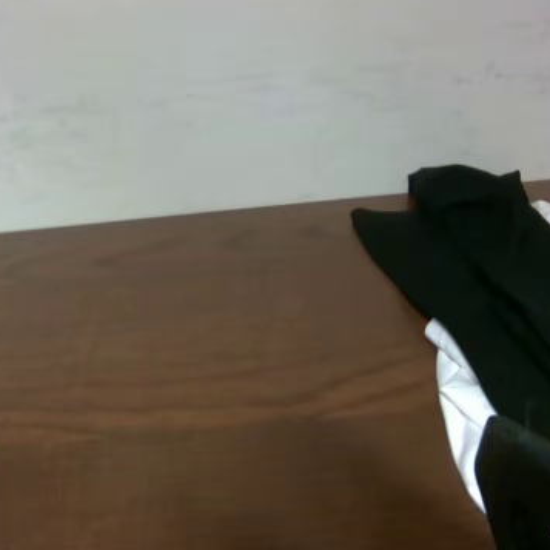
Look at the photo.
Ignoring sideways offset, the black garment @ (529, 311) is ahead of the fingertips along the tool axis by 23cm.
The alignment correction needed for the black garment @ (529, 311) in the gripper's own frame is 20cm to the right and 9cm down.
